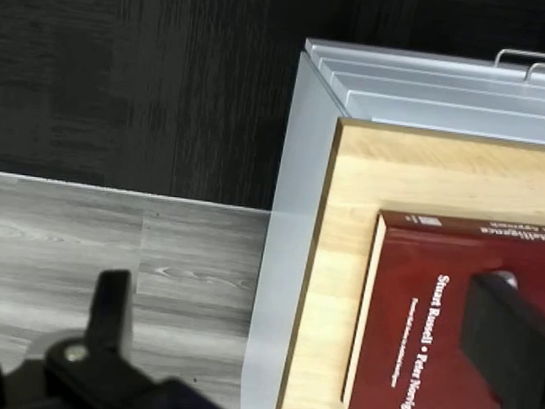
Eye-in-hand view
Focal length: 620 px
The depth at the point at (x=450, y=352) is 0.53 metres.
The point at (x=424, y=43) sits 1.35 metres from the camera.
Of the point at (x=8, y=31) and the point at (x=136, y=340), the more remote from the camera is the point at (x=136, y=340).
The point at (x=424, y=43) and the point at (x=82, y=7) are 0.72 metres apart.
By my estimate, the point at (x=82, y=7) is 1.28 metres from the camera.
The z-distance from the camera to the point at (x=145, y=100) is 1.35 metres.
Between the point at (x=145, y=100) and the point at (x=8, y=31), the distance is 0.33 metres.
